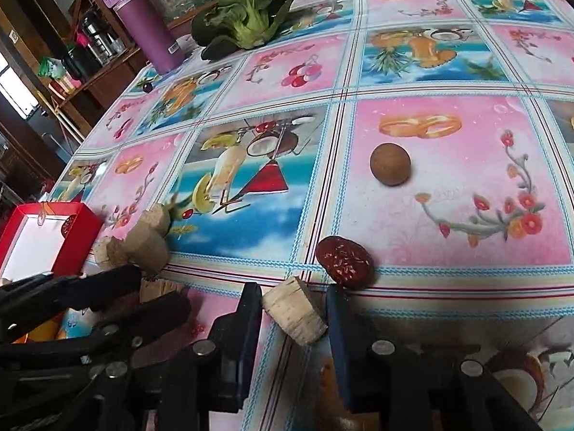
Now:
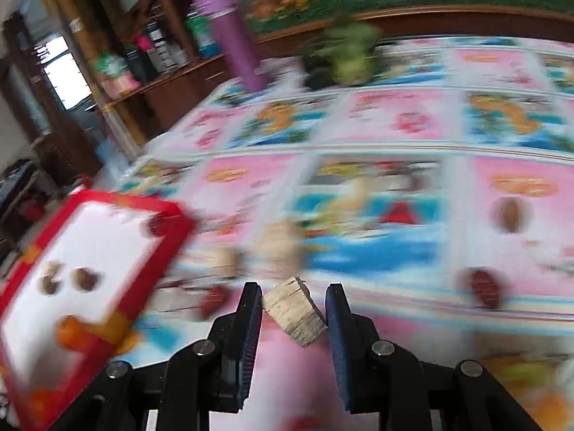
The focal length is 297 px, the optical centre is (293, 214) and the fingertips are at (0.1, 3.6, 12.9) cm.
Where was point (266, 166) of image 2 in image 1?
[161, 149]
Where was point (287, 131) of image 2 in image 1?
[186, 108]
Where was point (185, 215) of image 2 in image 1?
[94, 212]
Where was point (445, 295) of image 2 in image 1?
[302, 271]
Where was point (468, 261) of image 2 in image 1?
[336, 228]
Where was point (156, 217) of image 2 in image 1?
[66, 221]
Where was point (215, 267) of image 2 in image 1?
[99, 263]
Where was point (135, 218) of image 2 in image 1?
[58, 224]
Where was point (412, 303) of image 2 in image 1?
[266, 283]
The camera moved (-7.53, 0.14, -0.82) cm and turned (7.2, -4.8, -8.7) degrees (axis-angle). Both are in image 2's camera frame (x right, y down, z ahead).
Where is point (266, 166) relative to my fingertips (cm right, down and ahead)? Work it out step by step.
Match in image 1: (161, 149)
Lens distortion: too large to triangulate
Depth by eye ≈ 30.6 cm
Right of the camera = (x − centre x) × depth ÷ focal length = (266 − 293) × 30.6 ÷ 297 = -2.8 cm
Down from the camera = (y − centre y) × depth ÷ focal length = (166 − 214) × 30.6 ÷ 297 = -4.9 cm
Offset = (right, down, depth) − fingertips = (-2.8, -4.9, 30.6) − (0.1, 3.6, 12.9) = (-2.9, -8.5, 17.7) cm
Between the fingers? no
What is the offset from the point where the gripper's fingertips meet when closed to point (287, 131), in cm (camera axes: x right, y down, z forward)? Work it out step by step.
Match in image 1: (186, 108)
Lens distortion: too large to triangulate
Depth by eye ≈ 34.9 cm
Right of the camera ≈ -0.6 cm
Down from the camera ≈ -10.0 cm
Offset = (right, down, depth) − fingertips = (-0.6, -10.0, 34.9) − (0.1, 3.6, 12.9) = (-0.7, -13.6, 22.0) cm
Between the fingers? no
